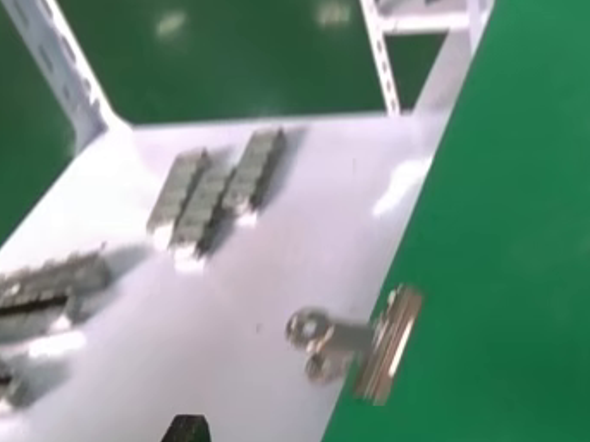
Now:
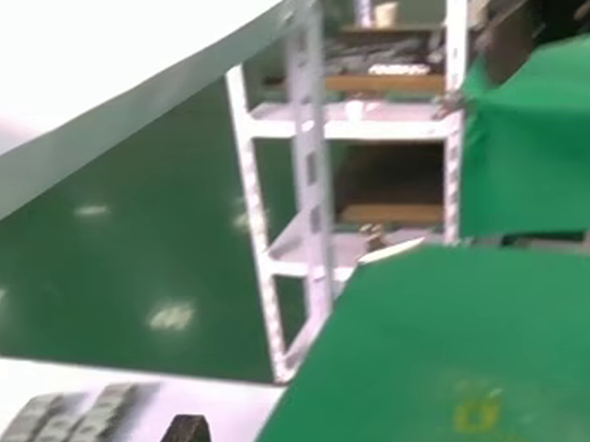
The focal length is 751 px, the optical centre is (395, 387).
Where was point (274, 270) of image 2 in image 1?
[386, 29]
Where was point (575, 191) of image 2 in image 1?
out of view
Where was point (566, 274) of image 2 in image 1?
out of view
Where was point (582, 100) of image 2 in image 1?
out of view
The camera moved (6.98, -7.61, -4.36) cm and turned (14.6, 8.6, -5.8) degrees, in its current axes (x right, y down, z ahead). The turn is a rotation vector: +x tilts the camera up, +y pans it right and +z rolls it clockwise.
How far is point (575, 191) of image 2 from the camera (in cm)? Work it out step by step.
In image 1: out of view, so can't triangulate
Depth ~ 134.1 cm
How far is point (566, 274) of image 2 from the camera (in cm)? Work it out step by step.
In image 1: out of view, so can't triangulate
Depth ~ 75.2 cm
